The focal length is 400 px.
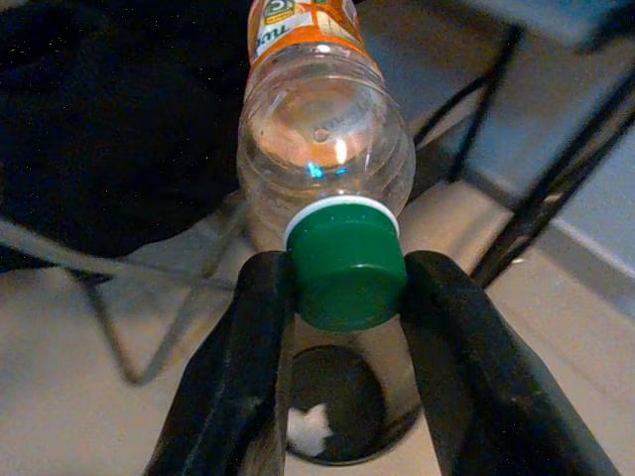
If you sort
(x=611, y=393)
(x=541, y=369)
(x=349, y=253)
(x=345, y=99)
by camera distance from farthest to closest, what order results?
1. (x=611, y=393)
2. (x=345, y=99)
3. (x=349, y=253)
4. (x=541, y=369)

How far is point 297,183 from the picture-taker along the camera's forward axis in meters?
0.115

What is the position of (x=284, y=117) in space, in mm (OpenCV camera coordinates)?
(-10, -35, 121)

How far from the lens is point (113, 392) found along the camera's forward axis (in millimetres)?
686

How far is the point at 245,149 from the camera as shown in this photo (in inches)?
5.19

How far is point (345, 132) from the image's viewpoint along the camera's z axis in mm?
116

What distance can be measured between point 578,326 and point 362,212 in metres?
0.854

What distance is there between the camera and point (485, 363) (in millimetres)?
61

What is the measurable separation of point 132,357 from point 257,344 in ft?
2.492

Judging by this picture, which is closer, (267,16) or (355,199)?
(355,199)

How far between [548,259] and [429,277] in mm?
896

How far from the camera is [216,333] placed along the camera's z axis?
69mm

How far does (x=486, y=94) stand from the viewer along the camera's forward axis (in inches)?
26.04

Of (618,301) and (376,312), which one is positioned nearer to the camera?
(376,312)

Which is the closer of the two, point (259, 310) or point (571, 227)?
point (259, 310)

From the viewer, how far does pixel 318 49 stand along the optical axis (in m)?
0.139

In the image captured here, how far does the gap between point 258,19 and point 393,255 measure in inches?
5.07

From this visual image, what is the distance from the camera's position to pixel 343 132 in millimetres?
116

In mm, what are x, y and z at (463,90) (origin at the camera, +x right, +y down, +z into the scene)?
(228, -222, 623)

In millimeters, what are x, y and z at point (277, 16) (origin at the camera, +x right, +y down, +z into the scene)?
(-16, -87, 160)

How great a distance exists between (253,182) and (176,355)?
0.670 meters

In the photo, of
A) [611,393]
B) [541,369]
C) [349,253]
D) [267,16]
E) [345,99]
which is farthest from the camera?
[611,393]

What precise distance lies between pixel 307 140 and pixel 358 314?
0.171 feet
